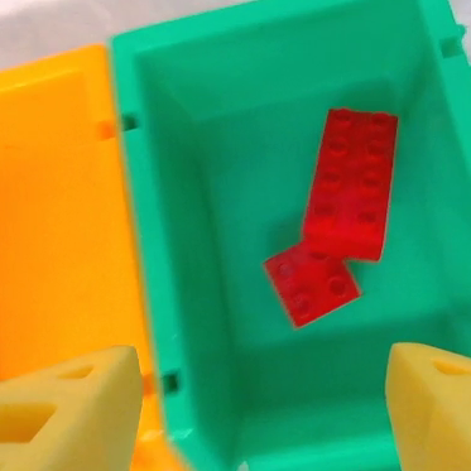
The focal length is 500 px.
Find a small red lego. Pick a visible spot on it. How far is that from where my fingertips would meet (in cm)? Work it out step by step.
Where the fingertips would meet: pixel (262, 370), depth ≈ 9.3 cm
Small red lego: pixel (349, 203), depth ≈ 19.8 cm
Ahead = object depth - fingertip depth = 19.8 - 9.3 = 10.5 cm
Right of the fingertips ≈ 3.6 cm
Down from the fingertips ≈ -2.7 cm
Straight-line distance = √(ahead² + right² + down²) = √(10.5² + 3.6² + (-2.7)²) = 11.4 cm
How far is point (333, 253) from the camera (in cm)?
20.3
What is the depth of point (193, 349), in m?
0.167
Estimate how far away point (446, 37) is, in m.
0.164
